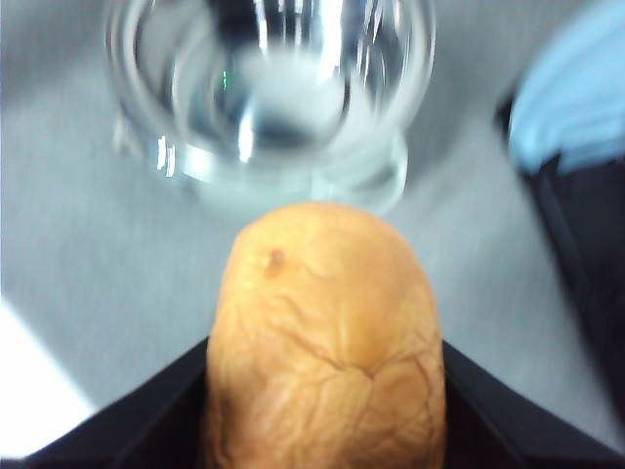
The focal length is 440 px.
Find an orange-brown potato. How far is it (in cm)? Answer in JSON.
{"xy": [326, 376], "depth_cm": 8.3}
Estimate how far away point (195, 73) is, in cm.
38.5
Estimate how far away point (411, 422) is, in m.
0.086
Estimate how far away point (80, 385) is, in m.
0.394
